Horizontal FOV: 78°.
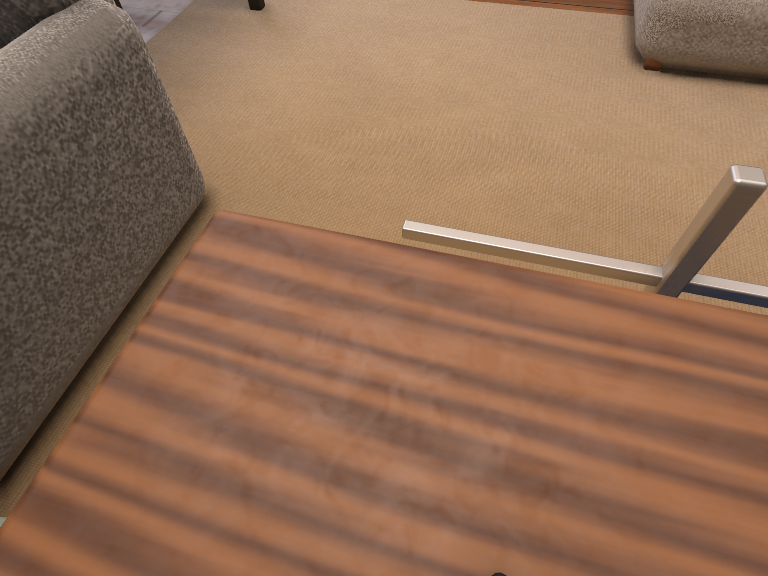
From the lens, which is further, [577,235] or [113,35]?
[577,235]

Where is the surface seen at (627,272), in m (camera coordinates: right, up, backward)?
(0.445, 0.028, -0.867)

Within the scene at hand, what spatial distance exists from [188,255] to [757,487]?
0.602m

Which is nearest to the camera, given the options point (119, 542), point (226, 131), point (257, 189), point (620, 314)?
point (119, 542)

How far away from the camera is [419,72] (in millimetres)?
1567

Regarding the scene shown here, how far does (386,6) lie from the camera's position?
1.852 m

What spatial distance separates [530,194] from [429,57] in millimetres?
717

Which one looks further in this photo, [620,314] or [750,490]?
[620,314]

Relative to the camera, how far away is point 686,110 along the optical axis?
140.3 cm

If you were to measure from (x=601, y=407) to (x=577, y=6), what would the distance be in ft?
6.290

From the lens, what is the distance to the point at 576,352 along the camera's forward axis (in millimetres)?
471

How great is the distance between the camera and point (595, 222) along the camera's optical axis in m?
1.151

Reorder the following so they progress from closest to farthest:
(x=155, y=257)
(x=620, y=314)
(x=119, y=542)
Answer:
(x=119, y=542), (x=620, y=314), (x=155, y=257)

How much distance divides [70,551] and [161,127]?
849 millimetres

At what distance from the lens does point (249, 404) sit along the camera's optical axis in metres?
0.449

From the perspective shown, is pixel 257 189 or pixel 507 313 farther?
pixel 257 189

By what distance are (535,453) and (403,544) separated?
136mm

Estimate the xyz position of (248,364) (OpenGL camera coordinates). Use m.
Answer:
(-0.135, -0.076, -0.473)

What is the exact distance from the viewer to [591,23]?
5.662 feet

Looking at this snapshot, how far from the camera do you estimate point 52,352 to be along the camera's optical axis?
845 mm

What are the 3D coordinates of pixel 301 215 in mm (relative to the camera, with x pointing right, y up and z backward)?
(-208, 182, -1194)

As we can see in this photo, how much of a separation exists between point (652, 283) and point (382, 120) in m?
0.888

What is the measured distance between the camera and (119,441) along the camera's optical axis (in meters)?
0.431
